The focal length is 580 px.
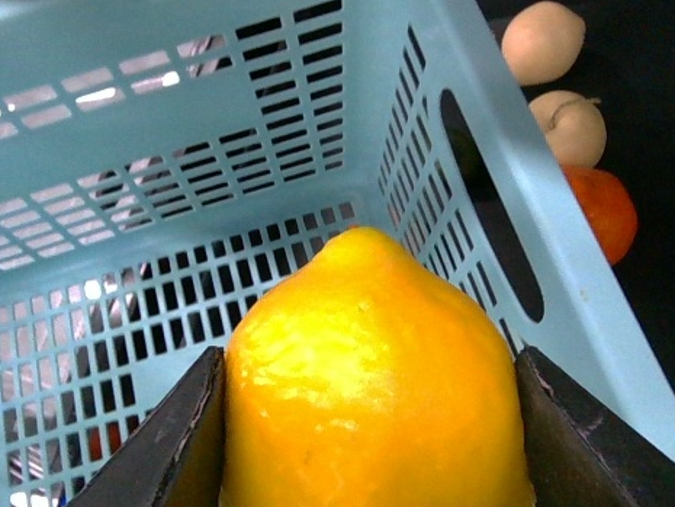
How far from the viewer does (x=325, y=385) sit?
0.273 ft

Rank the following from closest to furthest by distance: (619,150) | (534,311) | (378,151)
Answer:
(534,311), (378,151), (619,150)

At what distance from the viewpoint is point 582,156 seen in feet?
1.748

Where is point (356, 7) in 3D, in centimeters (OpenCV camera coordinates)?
(1.0, -12.7, 29.5)

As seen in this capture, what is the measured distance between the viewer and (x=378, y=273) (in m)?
0.099

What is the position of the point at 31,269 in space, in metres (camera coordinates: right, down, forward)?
(-0.224, 0.012, 0.414)

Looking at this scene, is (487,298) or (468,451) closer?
(468,451)

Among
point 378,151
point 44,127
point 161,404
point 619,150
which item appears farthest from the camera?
point 619,150

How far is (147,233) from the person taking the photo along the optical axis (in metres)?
0.420

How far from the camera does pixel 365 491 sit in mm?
78

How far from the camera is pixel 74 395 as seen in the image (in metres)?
0.398

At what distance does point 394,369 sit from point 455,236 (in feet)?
0.744

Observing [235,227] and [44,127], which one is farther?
[235,227]

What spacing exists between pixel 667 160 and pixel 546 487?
1.797 ft

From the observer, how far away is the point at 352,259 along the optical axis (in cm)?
10.3

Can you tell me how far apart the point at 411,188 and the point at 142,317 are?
0.706 ft

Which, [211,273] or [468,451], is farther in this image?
[211,273]

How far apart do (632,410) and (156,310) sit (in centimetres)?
33.4

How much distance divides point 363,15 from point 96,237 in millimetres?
246

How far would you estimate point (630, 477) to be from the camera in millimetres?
70

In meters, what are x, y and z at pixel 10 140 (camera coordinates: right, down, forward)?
(-0.176, -0.061, 0.303)

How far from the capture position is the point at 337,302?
0.092 m

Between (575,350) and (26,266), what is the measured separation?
370 millimetres
